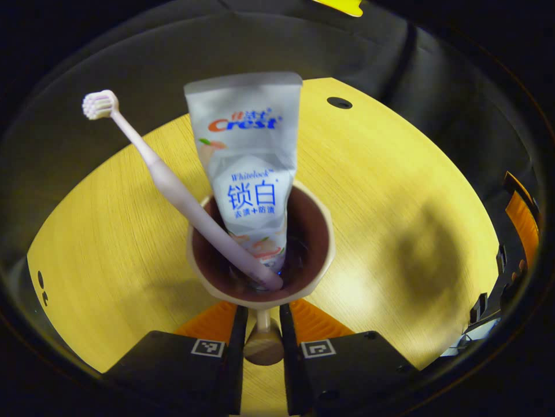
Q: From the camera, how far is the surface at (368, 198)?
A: 24.0 cm.
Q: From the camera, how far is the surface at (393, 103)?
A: 47.0 cm.
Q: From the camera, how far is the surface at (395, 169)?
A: 26.4 cm.
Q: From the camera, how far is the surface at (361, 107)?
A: 33.9 cm.
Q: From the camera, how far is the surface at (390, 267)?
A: 19.8 cm.
